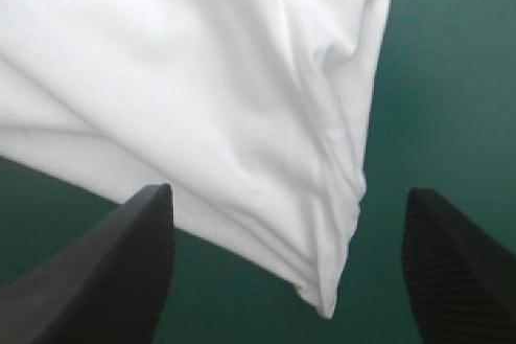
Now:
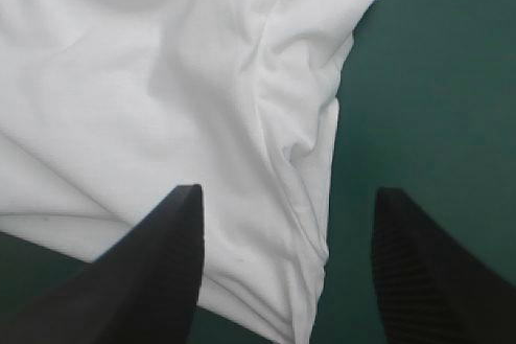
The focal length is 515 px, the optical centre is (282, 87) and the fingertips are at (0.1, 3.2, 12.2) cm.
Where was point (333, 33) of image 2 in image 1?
out of view
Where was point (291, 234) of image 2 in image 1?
[321, 165]
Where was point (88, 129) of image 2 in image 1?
[66, 25]
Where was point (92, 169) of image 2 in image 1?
[74, 77]
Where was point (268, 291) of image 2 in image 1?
[290, 228]
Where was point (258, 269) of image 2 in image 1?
[278, 203]
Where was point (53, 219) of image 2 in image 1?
[35, 134]
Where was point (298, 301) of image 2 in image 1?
[326, 243]
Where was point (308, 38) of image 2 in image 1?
out of view
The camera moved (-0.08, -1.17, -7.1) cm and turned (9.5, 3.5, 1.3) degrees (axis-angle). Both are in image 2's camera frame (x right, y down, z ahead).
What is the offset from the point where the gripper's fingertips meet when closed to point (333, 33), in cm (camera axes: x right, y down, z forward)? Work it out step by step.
In image 1: out of view, so can't triangulate
Depth: about 30.6 cm
Right of the camera = (x - centre x) * depth / focal length = (333 - 282) * 30.6 / 515 = 3.0 cm
Down from the camera = (y - centre y) * depth / focal length = (33 - 87) * 30.6 / 515 = -3.2 cm
From the fingertips = (right, down, depth) - fingertips = (3.0, -3.2, 30.6) - (0.1, 3.2, 12.2) = (2.9, -6.4, 18.4) cm
Between the fingers? no
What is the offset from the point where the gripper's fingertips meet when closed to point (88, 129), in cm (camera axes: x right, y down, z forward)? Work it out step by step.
In image 1: (66, 25)
Lens distortion: small
Corrected for the turn = (66, 25) rotated by (-9.5, -3.5, -1.3) degrees = (29, 116)
Parallax in x = 29 - 88 = -59 px
Pixels from centre = 29 - 282 = -253 px
Depth = (focal length * move right - pixels from centre * move ahead) / parallax = (515 * (-0.08) - (-253) * (-7.1)) / (-59) = (-41.2 - 1796.3) / (-59) = -1837.5 / (-59) = 31.1 cm
Right of the camera = (x - centre x) * depth / focal length = (88 - 282) * 31.1 / 515 = -11.7 cm
Down from the camera = (y - centre y) * depth / focal length = (129 - 87) * 31.1 / 515 = 2.5 cm
From the fingertips = (right, down, depth) - fingertips = (-11.7, 2.5, 31.1) - (0.1, 3.2, 12.2) = (-11.8, -0.7, 18.9) cm
Between the fingers? no
